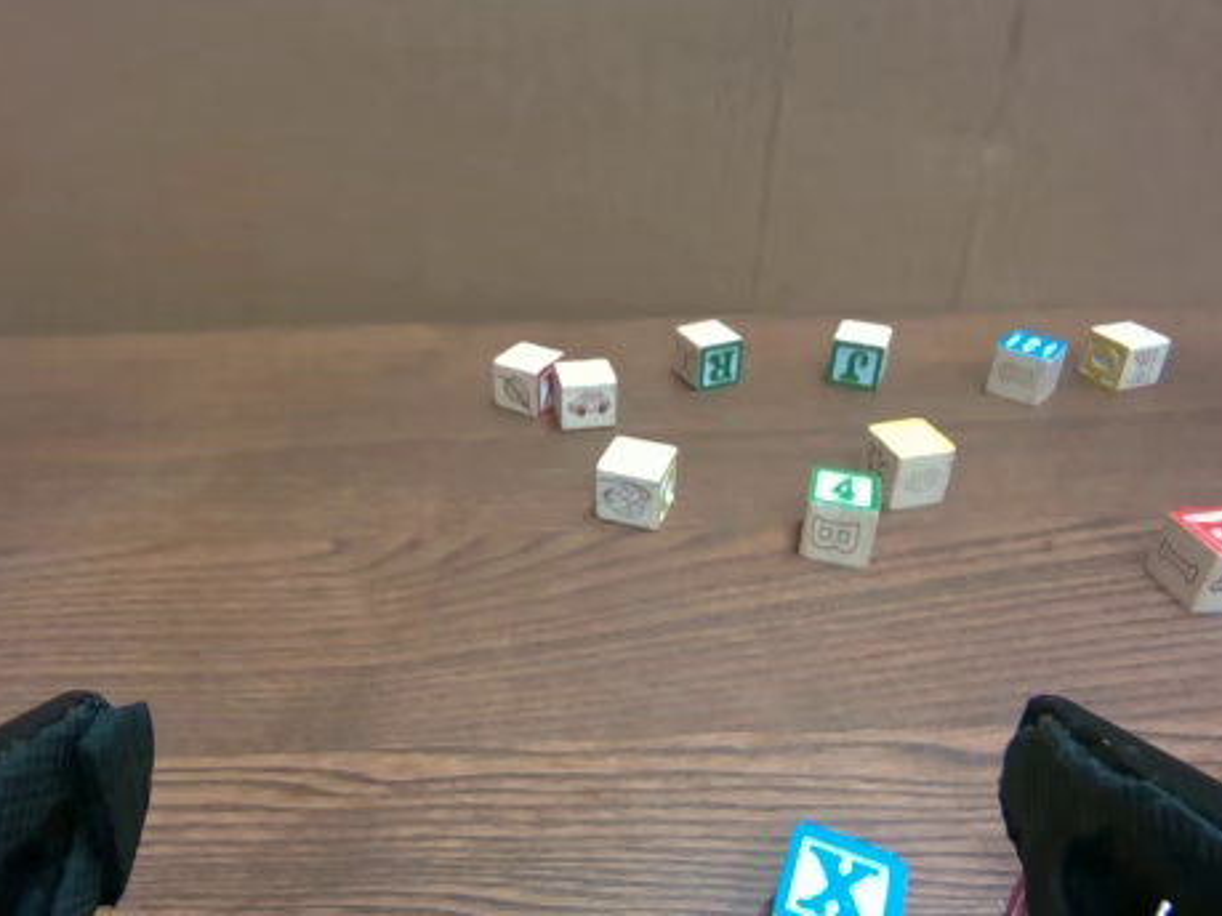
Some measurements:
The red-faced cube @ (1218, 560) is fixed in place. Closer to the camera or farther from it: which way does the teal-faced cube @ (863, 339) have to go to reach it? closer
To put the teal-faced cube @ (863, 339) where the red-faced cube @ (1218, 560) is, should it go right or left in the photo? right
For the pale cream cube @ (637, 461) to reach the location of the red-faced cube @ (1218, 560), what distances along the camera's left/right, up/down and forward/back are needed? Roughly is fine. right by 22 cm; down by 4 cm; back by 6 cm
